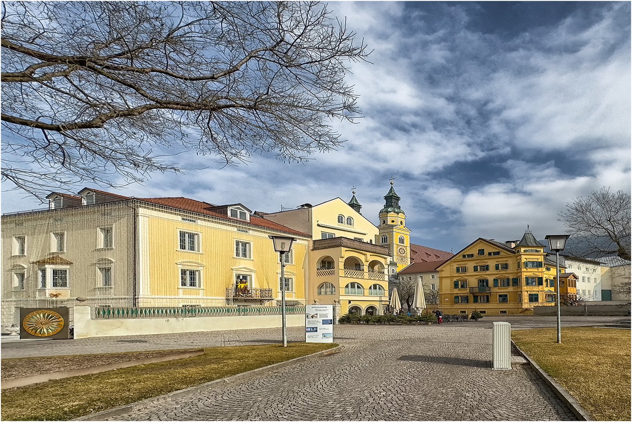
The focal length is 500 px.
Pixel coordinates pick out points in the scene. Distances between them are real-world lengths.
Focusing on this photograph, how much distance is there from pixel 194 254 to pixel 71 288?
7374 mm

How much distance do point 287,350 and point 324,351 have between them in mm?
1179

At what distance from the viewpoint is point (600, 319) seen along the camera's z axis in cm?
4000

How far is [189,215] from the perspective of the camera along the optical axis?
32.1 m

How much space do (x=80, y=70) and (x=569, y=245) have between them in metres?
32.7

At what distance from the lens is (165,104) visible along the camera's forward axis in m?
8.38

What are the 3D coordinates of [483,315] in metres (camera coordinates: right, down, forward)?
(22.52, 14.00, 67.00)

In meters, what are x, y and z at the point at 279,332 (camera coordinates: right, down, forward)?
(-2.06, 6.76, 27.77)

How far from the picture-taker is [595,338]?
18484mm

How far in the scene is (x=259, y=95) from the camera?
28.9 feet

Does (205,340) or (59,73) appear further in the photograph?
(205,340)

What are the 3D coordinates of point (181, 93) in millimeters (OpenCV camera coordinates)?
(-2330, -2033, 8625)

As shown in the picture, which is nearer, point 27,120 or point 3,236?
point 27,120

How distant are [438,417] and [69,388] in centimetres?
612

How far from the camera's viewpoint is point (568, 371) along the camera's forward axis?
9.97 meters

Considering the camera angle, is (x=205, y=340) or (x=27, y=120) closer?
(x=27, y=120)

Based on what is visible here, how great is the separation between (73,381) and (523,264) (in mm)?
64216

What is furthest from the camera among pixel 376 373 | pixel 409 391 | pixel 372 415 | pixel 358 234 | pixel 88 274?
pixel 358 234

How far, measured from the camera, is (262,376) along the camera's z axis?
1034cm

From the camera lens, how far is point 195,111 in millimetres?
9000

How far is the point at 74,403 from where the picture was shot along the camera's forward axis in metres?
7.31

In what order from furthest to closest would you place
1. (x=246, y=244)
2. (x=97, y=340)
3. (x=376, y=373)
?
1. (x=246, y=244)
2. (x=97, y=340)
3. (x=376, y=373)

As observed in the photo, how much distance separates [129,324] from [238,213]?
16.0m
